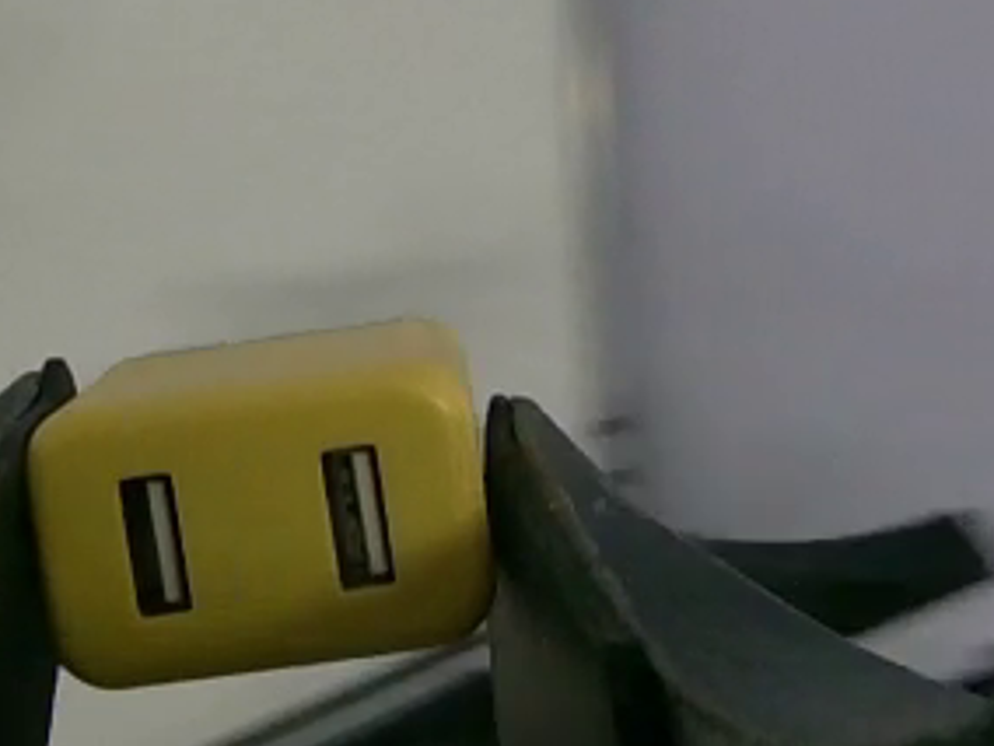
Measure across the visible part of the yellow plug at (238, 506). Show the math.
Physical size ≈ 3.9 cm
Edge pixels: (36, 533), (480, 476)
Apparent size = √((480 - 36)² + (533 - 476)²) = 448 px
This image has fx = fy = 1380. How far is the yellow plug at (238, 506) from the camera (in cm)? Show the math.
Distance = focal length × physical size / apparent size = 1380 × 3.9 / 448 = 12.0 cm
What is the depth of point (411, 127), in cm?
61.4
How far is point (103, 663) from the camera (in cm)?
11.9
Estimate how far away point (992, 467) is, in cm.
68.3
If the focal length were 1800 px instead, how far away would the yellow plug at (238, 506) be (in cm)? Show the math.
Distance = focal length × physical size / apparent size = 1800 × 3.9 / 448 = 15.7 cm
